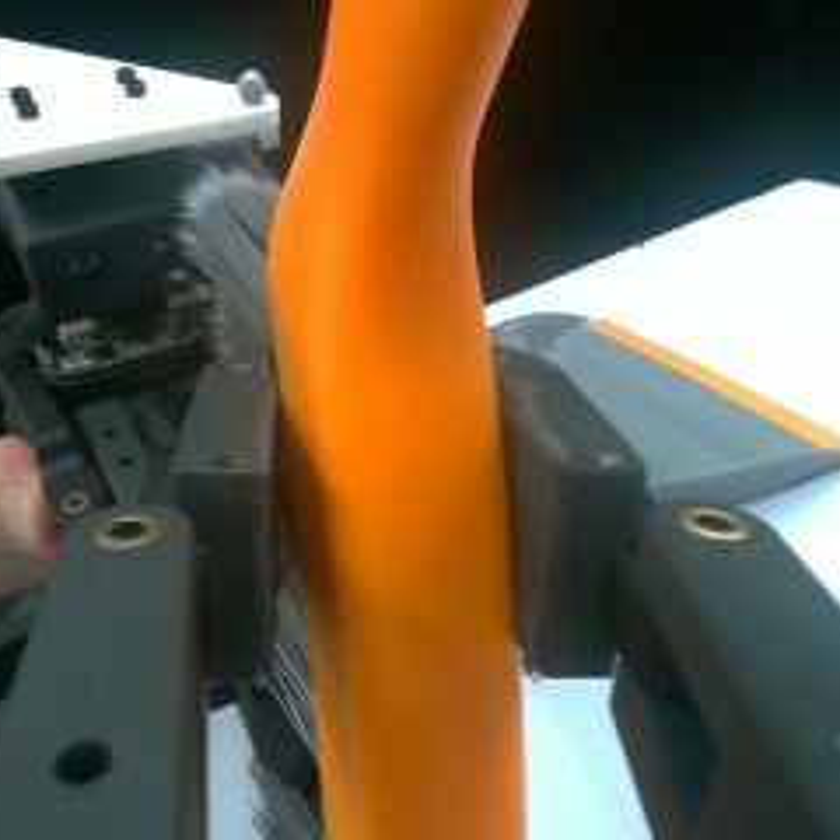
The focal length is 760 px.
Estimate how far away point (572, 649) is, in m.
0.081
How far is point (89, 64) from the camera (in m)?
0.157
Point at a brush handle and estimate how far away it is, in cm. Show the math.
Position in the image: (376, 288)
Edge pixels: (288, 419), (495, 419)
Size in the image = 495 - 288 = 207 px
Physical size ≈ 2.3 cm
Depth = focal length * physical size / size in the image = 760 * 2.3 / 207 = 8.4 cm
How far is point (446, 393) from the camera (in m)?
0.080
